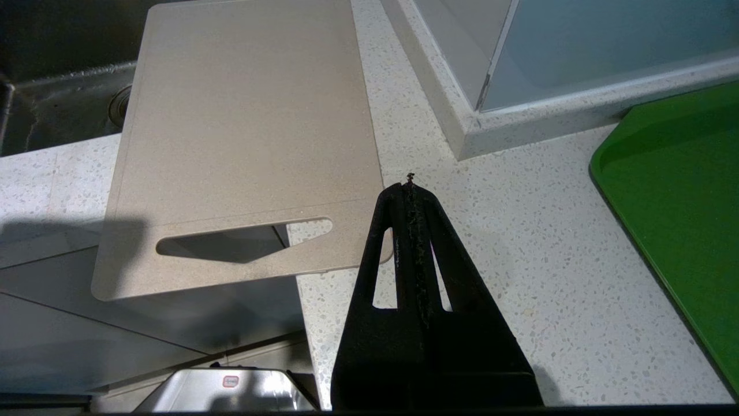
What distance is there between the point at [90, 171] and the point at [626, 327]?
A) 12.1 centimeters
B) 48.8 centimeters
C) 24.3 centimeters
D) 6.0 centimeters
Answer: B
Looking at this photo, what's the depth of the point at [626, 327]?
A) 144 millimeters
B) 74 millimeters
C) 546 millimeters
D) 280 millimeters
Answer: D
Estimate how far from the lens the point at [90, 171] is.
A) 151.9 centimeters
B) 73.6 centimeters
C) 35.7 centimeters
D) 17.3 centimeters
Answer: C
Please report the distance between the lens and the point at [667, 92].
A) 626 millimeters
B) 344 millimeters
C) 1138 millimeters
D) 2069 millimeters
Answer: B
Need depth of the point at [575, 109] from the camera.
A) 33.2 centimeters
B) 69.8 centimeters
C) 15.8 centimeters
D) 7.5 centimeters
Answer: A
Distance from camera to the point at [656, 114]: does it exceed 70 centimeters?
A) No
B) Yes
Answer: A
